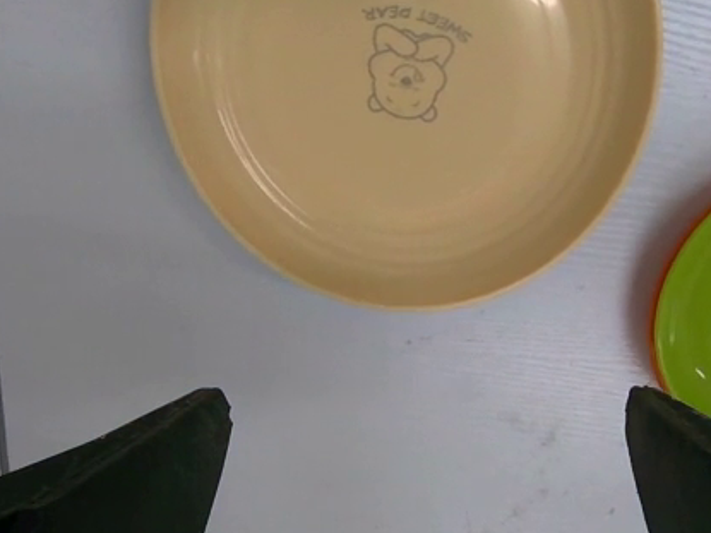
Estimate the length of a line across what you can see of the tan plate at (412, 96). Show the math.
Physical size ≈ 19.5 cm
Edges: (161, 107), (653, 107)
Apparent size = 653 - 161 = 492 px
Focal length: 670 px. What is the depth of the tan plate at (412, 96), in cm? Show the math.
Distance from the camera = focal length · physical size / apparent size = 670 · 19.5 / 492 = 26.6 cm
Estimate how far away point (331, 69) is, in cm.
27.5
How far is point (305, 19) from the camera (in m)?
0.267
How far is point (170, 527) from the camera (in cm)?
12.1
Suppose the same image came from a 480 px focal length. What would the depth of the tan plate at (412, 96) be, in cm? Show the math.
Distance from the camera = focal length · physical size / apparent size = 480 · 19.5 / 492 = 19.0 cm
